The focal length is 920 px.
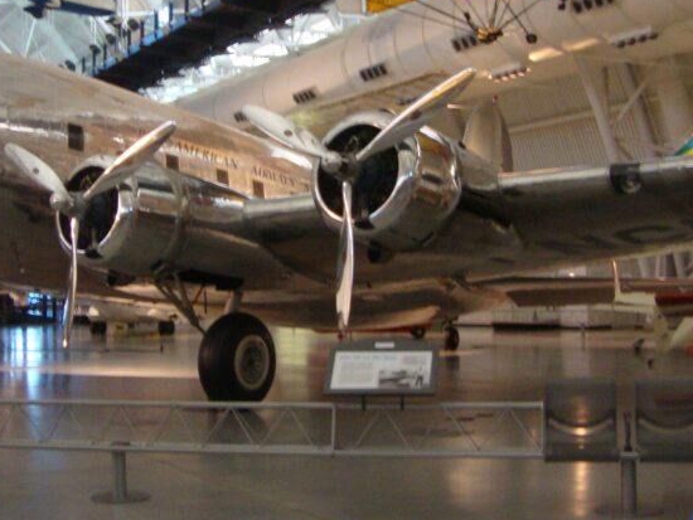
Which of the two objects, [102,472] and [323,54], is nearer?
[102,472]

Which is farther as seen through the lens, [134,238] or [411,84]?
[411,84]

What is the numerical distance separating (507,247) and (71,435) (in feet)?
16.3

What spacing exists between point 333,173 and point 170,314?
5388mm

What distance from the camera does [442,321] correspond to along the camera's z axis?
1660 centimetres

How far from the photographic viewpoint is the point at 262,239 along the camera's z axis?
10292 mm

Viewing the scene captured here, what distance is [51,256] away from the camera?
34.7ft

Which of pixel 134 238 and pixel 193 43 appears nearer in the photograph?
pixel 134 238

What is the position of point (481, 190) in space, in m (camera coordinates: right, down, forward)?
(1.34, -0.70, 9.40)

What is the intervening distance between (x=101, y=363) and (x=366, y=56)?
1325cm

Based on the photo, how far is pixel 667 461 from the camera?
5.61m

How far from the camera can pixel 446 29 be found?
25.5 metres

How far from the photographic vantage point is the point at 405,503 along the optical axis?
6.41 meters

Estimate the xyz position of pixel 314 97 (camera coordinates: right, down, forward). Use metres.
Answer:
(-1.06, -5.33, 29.99)

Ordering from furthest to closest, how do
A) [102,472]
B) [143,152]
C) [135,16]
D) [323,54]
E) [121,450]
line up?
[135,16], [323,54], [143,152], [102,472], [121,450]

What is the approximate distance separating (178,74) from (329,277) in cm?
2773

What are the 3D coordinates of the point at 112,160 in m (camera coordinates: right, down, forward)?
(-2.41, -1.02, 9.30)

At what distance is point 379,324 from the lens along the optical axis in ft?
48.4

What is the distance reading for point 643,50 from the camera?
2394 centimetres

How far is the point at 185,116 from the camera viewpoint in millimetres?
12356

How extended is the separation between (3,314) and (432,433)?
3870cm

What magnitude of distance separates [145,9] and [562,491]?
32.7 m

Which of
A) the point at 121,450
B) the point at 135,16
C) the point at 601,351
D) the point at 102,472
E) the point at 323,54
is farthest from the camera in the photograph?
the point at 135,16
